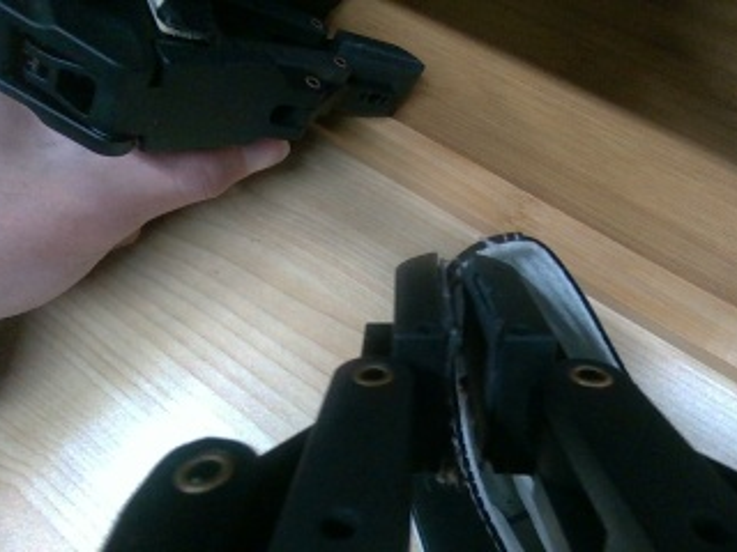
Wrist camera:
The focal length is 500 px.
[request] Camera-to-surface at (x=238, y=330) range in cm? Leave out the unit.
[reply] 19.3
[request] Camera-to-surface at (x=291, y=74) range in cm? Leave out the unit.
[reply] 14.9
[request] Camera-to-surface at (x=487, y=382) range in cm? Leave out the unit.
[reply] 7.9
[request] Camera-to-surface at (x=728, y=392) range in cm? Leave out the unit.
[reply] 16.3
[request] Camera-to-surface at (x=183, y=127) range in cm? Leave out the unit.
[reply] 13.8
[request] Camera-to-surface at (x=424, y=146) range in cm? Leave out the unit.
[reply] 20.4
[request] What's the straight distance from the surface at (x=728, y=392) over to the surface at (x=238, y=330) in cm? Leave out the unit.
[reply] 17.6
